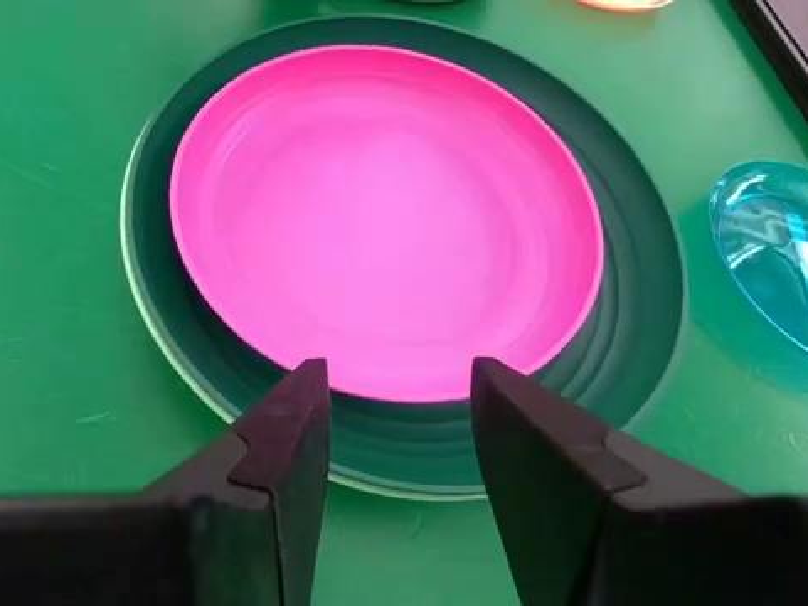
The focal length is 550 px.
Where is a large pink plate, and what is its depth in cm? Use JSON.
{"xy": [388, 229], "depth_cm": 26.0}
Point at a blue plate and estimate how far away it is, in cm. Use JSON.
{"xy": [795, 226], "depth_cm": 36.0}
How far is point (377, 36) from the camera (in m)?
0.283
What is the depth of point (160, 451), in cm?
20.6
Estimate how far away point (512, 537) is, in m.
0.087
